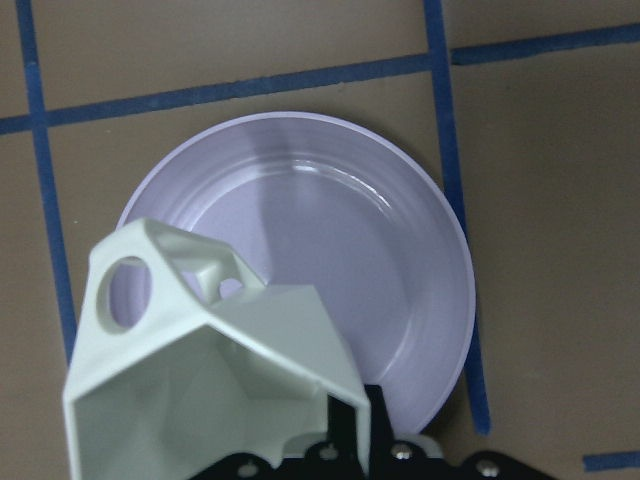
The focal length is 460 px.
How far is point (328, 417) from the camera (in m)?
0.14
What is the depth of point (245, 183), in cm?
26.4
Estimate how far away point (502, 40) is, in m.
0.25
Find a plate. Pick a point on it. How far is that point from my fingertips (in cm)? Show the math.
Where the fingertips would meet: pixel (358, 407), depth ≈ 16.0 cm
Plate: pixel (325, 207), depth ≈ 26.3 cm
Ahead = object depth − fingertip depth = 26.3 − 16.0 = 10.3 cm
Right of the fingertips ≈ -1.1 cm
Down from the fingertips ≈ -7.7 cm
Straight-line distance = √(ahead² + right² + down²) = √(10.3² + (-1.1)² + (-7.7)²) = 12.9 cm
